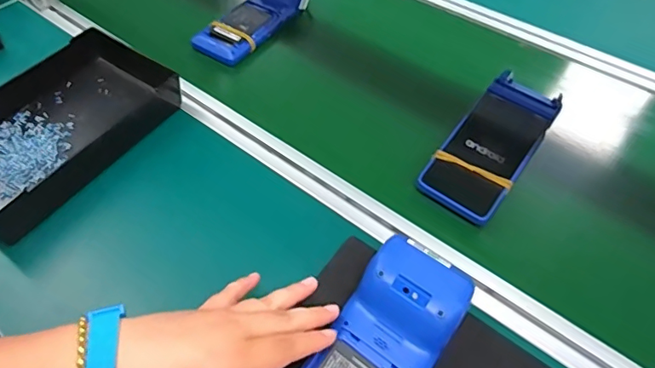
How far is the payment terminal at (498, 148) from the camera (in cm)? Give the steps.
Opposite edges: (528, 88), (447, 209)
Real size: about 16.8 cm
Size in the image = sqrt((528 - 447)^2 + (209 - 88)^2) = 146 px
Focal length: about 500 px
Distance = focal length * real size / size in the image = 500 * 16.8 / 146 = 57.5 cm
